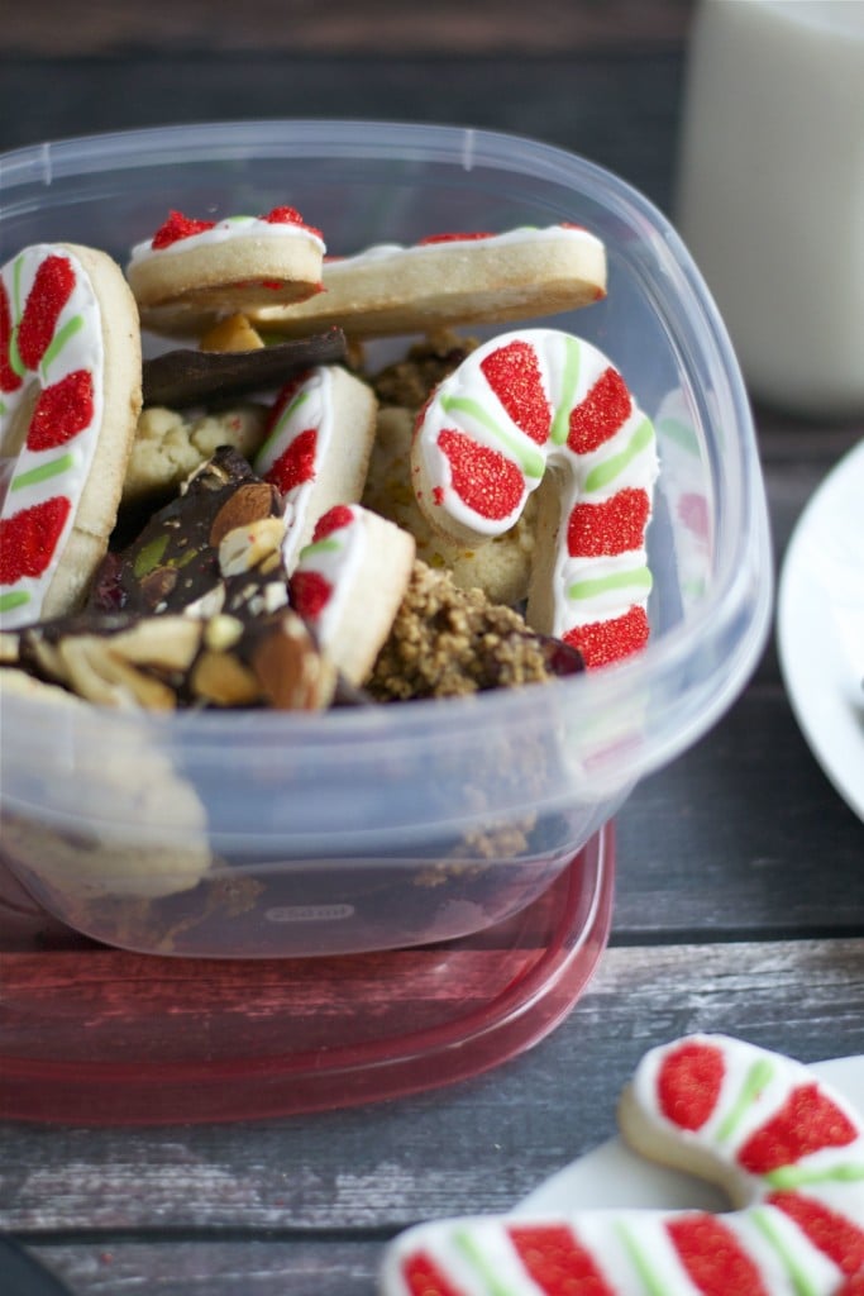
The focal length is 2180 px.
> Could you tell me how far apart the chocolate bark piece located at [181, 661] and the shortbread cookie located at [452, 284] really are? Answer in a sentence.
The direct distance between the chocolate bark piece located at [181, 661] and the shortbread cookie located at [452, 284] works out to 10.2 cm.
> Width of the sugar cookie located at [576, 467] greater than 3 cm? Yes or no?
Yes.
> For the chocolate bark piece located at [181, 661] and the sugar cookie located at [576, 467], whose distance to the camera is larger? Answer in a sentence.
Measured from the camera, the farther of the chocolate bark piece located at [181, 661] and the sugar cookie located at [576, 467] is the sugar cookie.
